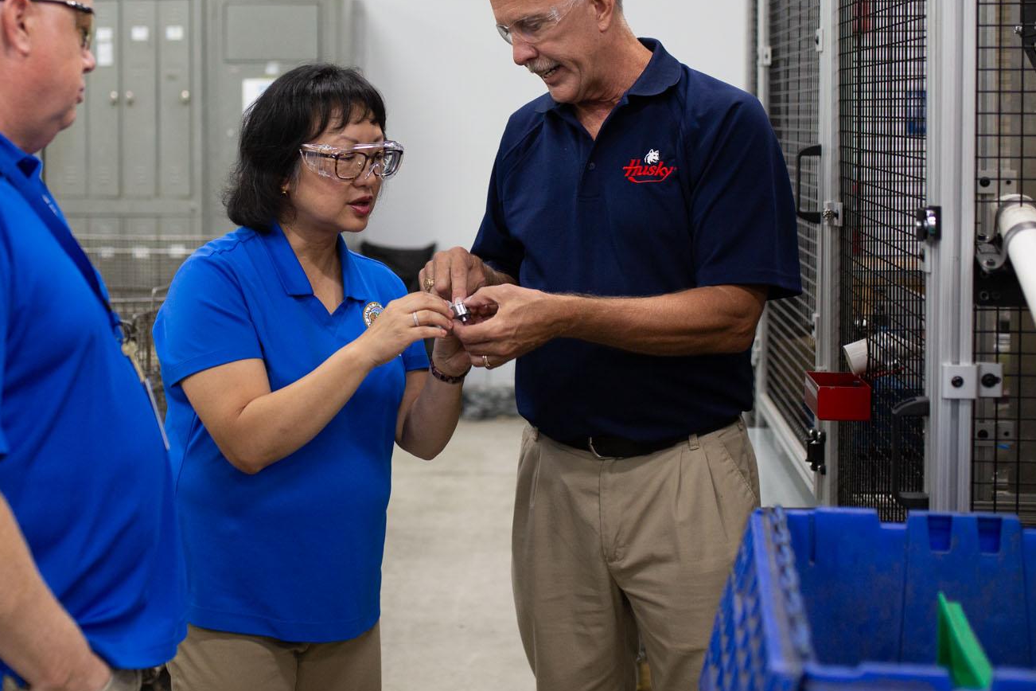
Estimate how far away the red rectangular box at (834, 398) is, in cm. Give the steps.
Opposite edges: (804, 396), (871, 396)
Physical size ~ 11.7 cm
Apparent size = 871 - 804 = 67 px
Focal length ~ 1170 px
Distance = focal length * physical size / apparent size = 1170 * 11.7 / 67 = 204.3 cm
